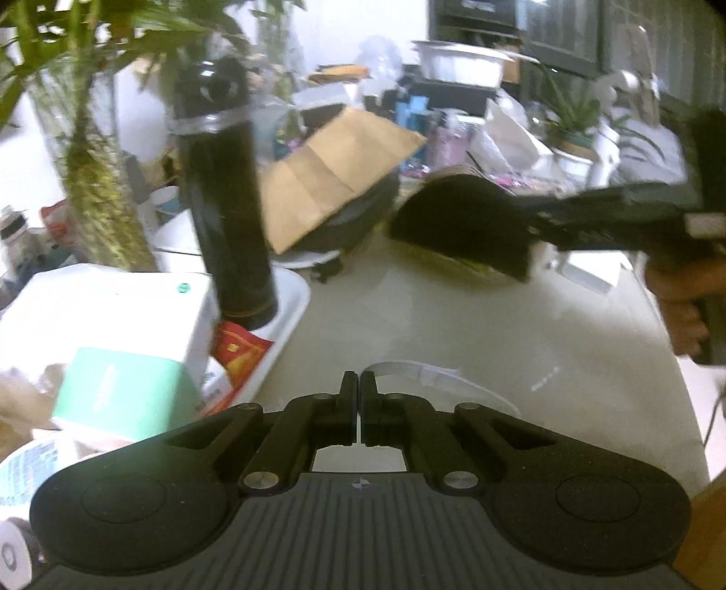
depth at pixel (222, 183) = 24.2 centimetres.
camera range to the black flask = 25.2 centimetres.
